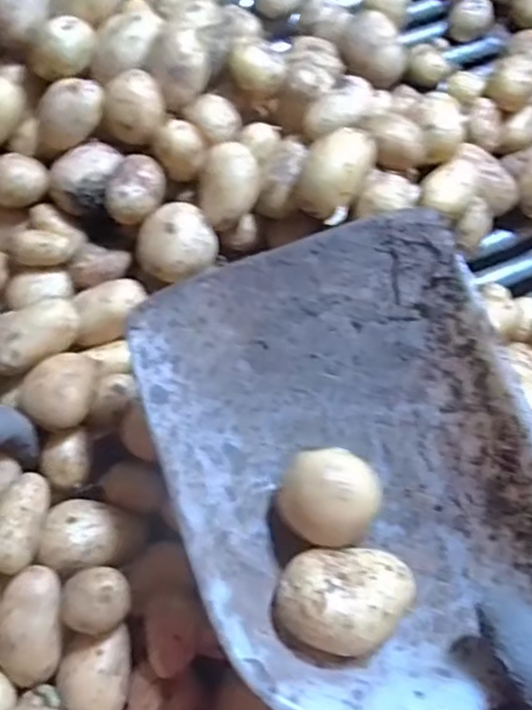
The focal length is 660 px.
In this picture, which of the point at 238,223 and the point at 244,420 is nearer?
the point at 244,420

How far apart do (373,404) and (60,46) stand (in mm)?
345

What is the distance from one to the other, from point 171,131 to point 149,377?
18.4cm

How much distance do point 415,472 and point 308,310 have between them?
110 millimetres

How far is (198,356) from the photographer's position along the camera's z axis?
38.1cm

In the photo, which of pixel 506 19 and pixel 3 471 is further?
pixel 506 19

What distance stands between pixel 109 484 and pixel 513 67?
1.470 ft

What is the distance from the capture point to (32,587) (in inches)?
14.77

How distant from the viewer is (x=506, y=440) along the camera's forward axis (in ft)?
1.132

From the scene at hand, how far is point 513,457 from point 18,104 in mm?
428

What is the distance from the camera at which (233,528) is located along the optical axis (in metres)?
0.354

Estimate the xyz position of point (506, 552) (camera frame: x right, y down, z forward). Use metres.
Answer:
(0.124, 0.103, 0.348)

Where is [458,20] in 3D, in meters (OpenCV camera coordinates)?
(0.178, -0.310, 0.615)

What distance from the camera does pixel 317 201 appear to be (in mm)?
441

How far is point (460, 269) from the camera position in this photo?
0.366 meters

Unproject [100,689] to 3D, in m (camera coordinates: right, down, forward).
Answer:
(-0.093, 0.188, 0.371)

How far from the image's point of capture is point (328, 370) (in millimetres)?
389

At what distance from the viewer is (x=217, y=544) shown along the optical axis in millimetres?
342

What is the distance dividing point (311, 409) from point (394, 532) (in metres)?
0.083

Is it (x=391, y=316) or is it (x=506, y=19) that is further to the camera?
(x=506, y=19)

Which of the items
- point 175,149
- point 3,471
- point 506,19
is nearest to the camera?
point 3,471

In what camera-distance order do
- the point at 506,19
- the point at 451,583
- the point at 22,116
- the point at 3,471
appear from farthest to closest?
the point at 506,19 → the point at 22,116 → the point at 3,471 → the point at 451,583

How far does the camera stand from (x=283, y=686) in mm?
308
